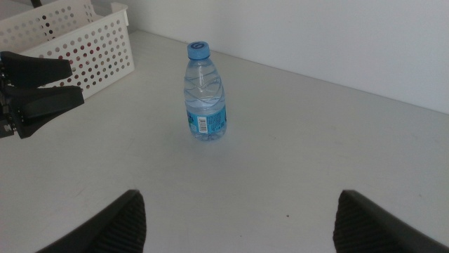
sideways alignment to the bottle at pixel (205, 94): 3.6 centimetres to the left
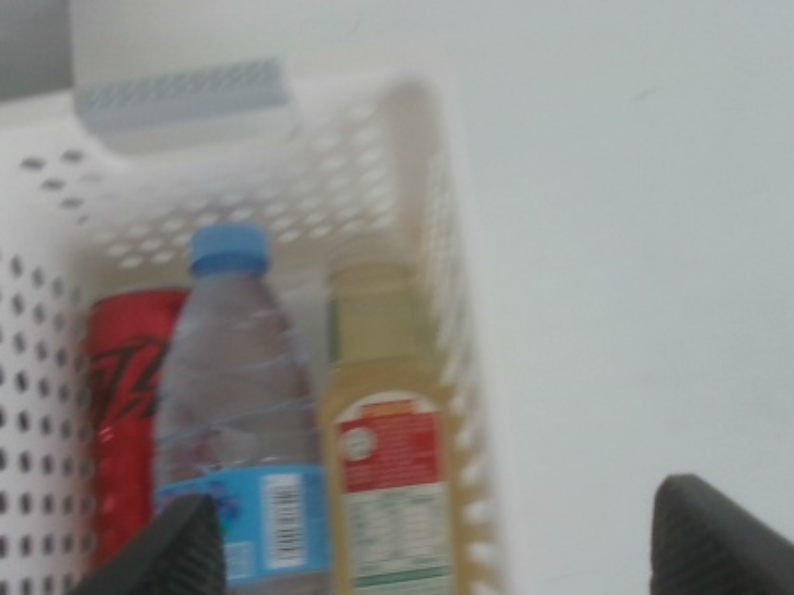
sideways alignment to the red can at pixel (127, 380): 12.9 centimetres to the left
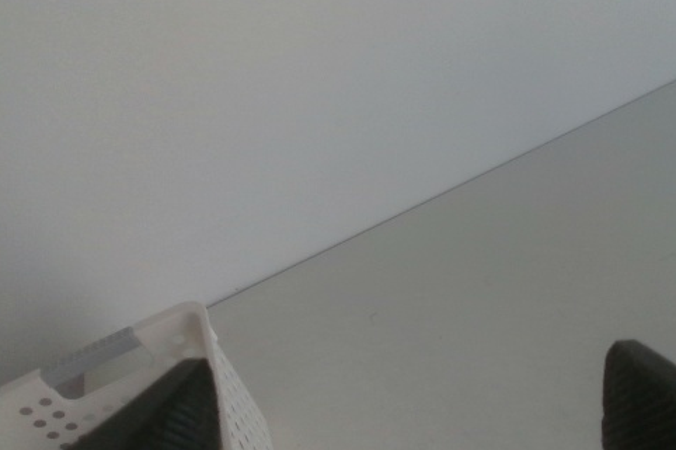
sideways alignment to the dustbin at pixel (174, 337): 17.4 centimetres to the left
